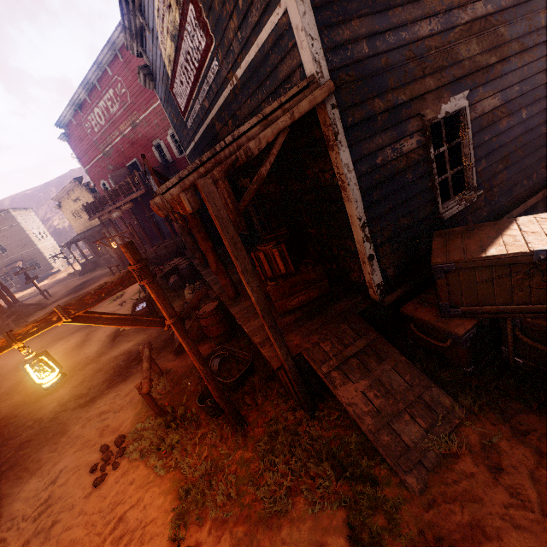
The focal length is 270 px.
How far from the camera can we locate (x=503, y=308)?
3373 millimetres

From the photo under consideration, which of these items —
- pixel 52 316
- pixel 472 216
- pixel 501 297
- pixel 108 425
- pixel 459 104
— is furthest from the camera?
pixel 108 425

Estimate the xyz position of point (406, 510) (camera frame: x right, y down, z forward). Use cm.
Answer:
(129, 231, 266)

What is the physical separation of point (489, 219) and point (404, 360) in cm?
345

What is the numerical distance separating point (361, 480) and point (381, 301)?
7.98 ft

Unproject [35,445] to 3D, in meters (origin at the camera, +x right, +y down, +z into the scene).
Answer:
(-5.42, 3.92, 6.23)

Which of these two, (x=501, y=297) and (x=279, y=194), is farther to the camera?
(x=279, y=194)

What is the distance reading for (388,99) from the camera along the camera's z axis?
3684 millimetres

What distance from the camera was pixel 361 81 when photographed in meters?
3.46

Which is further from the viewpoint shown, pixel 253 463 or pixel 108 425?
pixel 108 425

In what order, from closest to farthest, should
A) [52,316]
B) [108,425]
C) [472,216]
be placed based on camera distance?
[52,316] < [472,216] < [108,425]

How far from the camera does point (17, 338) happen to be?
111 inches

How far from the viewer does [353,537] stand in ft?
9.06

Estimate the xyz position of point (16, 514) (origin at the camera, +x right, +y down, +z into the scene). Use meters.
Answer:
(-4.42, 4.14, 4.71)

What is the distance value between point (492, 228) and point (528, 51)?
11.7 feet

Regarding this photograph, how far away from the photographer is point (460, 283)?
3.48 meters

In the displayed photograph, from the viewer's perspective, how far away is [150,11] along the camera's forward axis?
6.95 m

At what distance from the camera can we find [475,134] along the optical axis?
4.50 metres

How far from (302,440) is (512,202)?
19.0 ft

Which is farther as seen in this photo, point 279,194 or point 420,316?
point 279,194

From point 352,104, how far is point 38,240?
55496mm

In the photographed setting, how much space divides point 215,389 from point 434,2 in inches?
242

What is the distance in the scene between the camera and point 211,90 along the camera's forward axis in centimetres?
611
